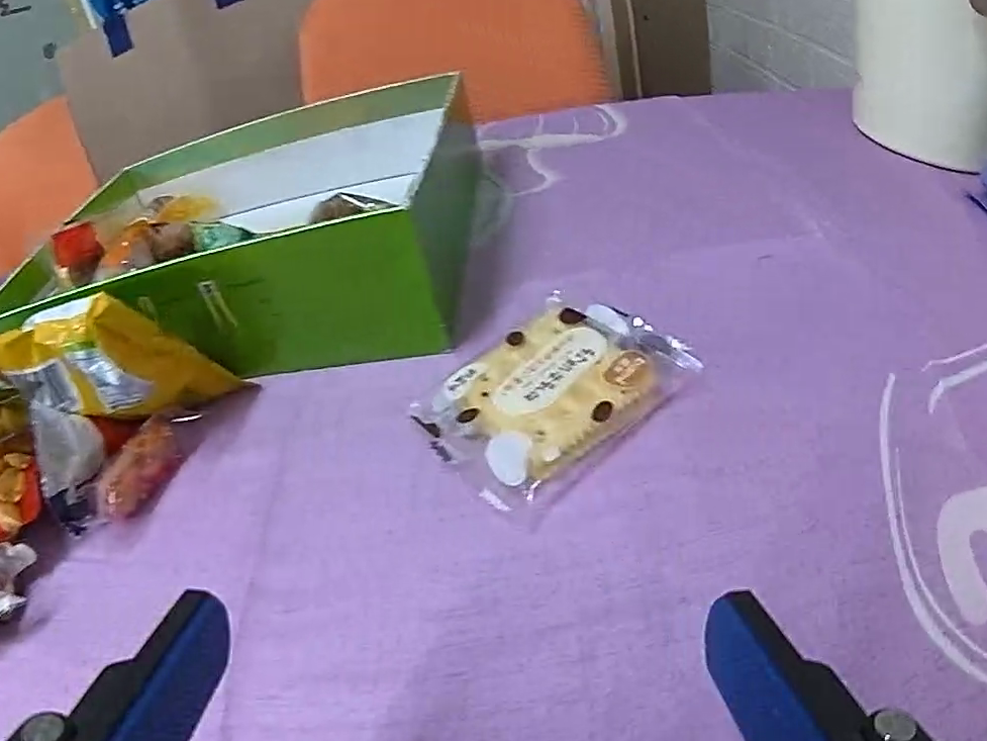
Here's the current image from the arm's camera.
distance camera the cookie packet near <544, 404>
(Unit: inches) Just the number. 8
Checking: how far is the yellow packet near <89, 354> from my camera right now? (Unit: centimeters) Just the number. 21
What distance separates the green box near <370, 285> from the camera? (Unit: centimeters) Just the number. 24
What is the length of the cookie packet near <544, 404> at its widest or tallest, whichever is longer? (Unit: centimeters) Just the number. 9
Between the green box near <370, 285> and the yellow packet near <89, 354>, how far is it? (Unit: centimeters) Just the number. 12
